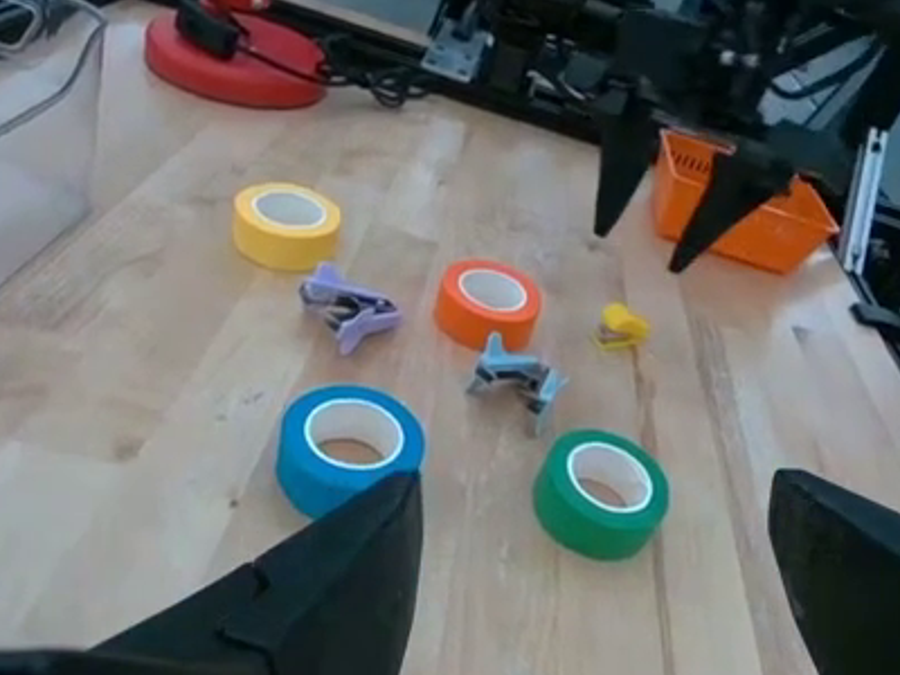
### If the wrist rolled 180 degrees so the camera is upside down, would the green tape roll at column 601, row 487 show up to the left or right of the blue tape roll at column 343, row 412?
left

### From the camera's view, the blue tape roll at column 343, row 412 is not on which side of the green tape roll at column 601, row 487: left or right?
right

